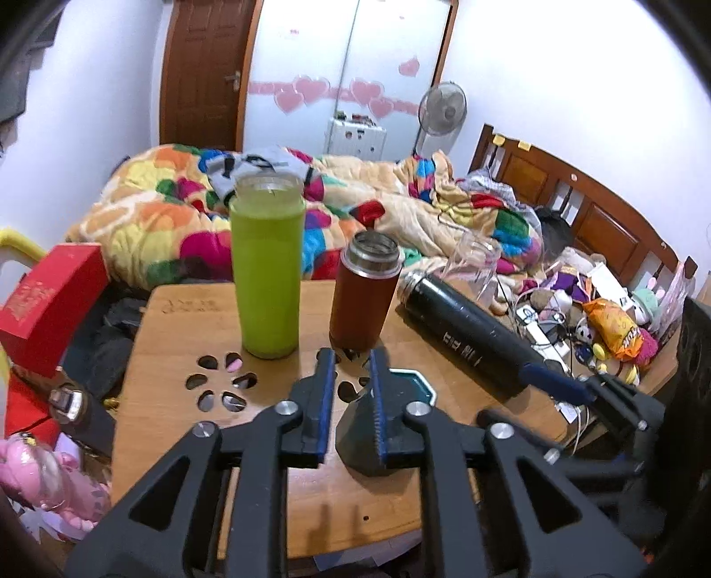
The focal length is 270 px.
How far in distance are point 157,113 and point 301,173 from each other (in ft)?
8.039

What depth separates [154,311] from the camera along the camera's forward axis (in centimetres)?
28.8

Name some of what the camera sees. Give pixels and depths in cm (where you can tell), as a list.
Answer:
- brown flask (367, 294): 25.7 cm
- tall green bottle (267, 276): 21.5 cm
- cup (358, 439): 18.0 cm
- colourful quilt (178, 214): 48.2 cm
- clear glass (471, 262)

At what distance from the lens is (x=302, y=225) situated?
0.216 m

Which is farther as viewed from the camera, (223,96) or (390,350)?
(223,96)

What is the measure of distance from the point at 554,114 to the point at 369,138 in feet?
3.982

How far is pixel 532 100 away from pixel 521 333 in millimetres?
1401

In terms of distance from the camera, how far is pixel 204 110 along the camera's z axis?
1.941 metres

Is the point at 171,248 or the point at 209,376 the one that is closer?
the point at 209,376

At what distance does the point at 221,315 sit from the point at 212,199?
576 mm

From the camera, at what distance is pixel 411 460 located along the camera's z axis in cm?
6.5

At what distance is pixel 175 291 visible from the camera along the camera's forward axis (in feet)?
1.072

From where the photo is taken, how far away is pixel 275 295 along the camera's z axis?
0.231 m

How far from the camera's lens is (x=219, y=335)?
0.288m

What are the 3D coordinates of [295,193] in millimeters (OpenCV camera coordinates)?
(-46, -70, 195)

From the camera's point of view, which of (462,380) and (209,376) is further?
(462,380)

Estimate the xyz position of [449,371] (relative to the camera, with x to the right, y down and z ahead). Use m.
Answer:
(0.115, 0.104, 0.310)

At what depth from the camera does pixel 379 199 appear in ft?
2.403
